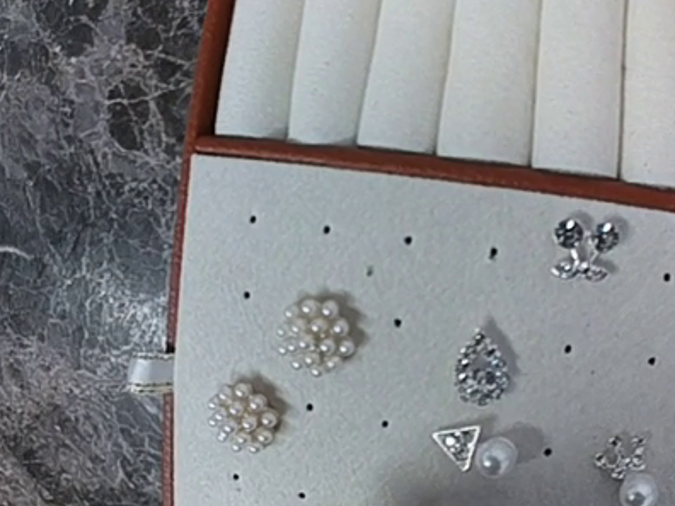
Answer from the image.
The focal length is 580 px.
distance from the point at column 75, row 205 to the point at column 377, row 91?
A) 212mm
B) 44mm
C) 97mm
C) 97mm
Report the depth value at the point at column 317, row 164.
A) 58mm
B) 102mm
B) 102mm
The point at column 377, row 91 and the point at column 75, row 205: which is further from the camera?
A) the point at column 75, row 205
B) the point at column 377, row 91
A) the point at column 75, row 205
The point at column 299, row 7 closer than 200mm to the lens?
A) No
B) Yes
B) Yes
What's the z-distance of the point at column 225, row 109 from the camera?
A) 350mm
B) 196mm
C) 110mm
C) 110mm
